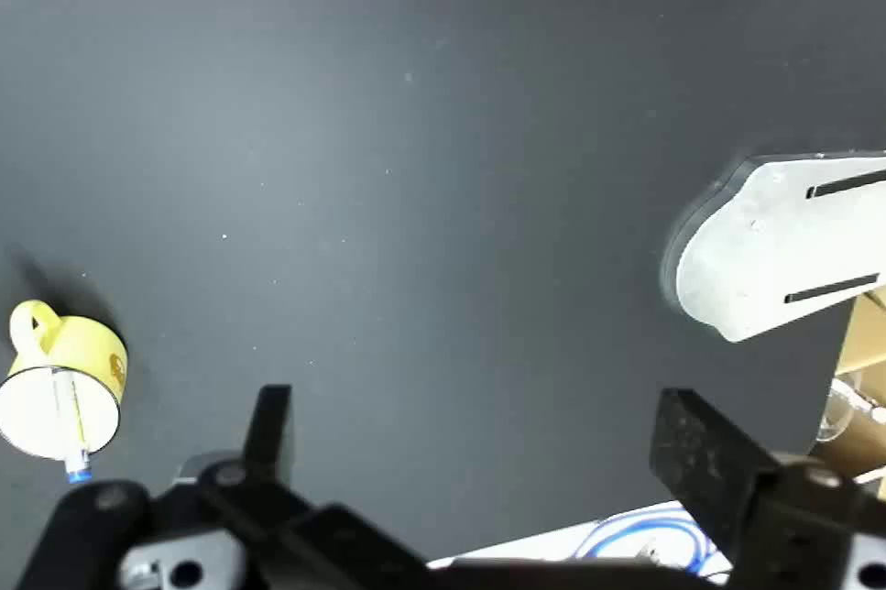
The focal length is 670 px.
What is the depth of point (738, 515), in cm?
12.7
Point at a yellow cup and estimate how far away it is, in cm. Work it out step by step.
Location: (83, 353)
Edges: (47, 458), (75, 315)
Size in the image = sqrt((75 - 47)^2 + (458 - 315)^2) = 146 px
Physical size ≈ 12.0 cm
Distance = focal length * physical size / size in the image = 670 * 12.0 / 146 = 55.1 cm
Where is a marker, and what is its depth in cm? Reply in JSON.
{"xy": [71, 421], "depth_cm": 53.7}
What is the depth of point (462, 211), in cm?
58.9
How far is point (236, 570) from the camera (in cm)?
11.6
